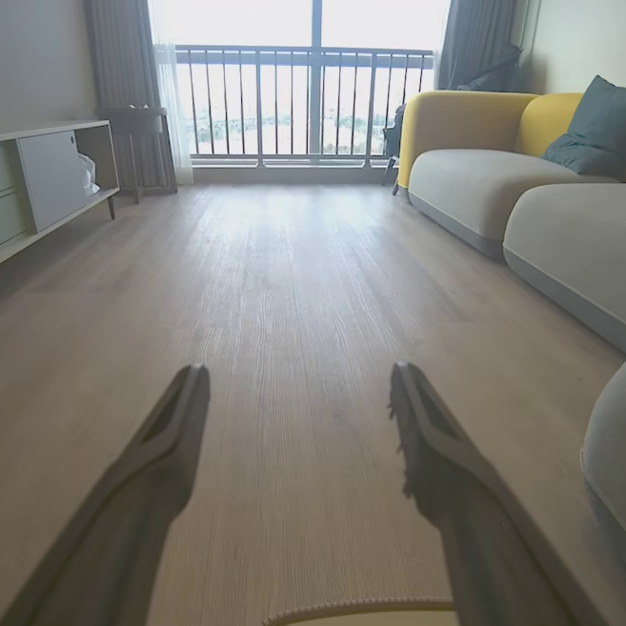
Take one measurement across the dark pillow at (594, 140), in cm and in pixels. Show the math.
Real size ~ 35.9 cm
Opposite edges: (580, 173), (618, 87)
Apparent size = sqrt((618 - 580)**2 + (173 - 87)**2) = 94 px
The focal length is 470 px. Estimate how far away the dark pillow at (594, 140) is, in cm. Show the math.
Distance from the camera = focal length * real size / apparent size = 470 * 35.9 / 94 = 179.5 cm
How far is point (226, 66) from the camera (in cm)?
328.8
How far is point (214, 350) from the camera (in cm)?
120.2
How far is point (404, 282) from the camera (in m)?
1.659
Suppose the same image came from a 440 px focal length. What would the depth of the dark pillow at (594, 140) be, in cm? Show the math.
Distance from the camera = focal length * real size / apparent size = 440 * 35.9 / 94 = 168.0 cm
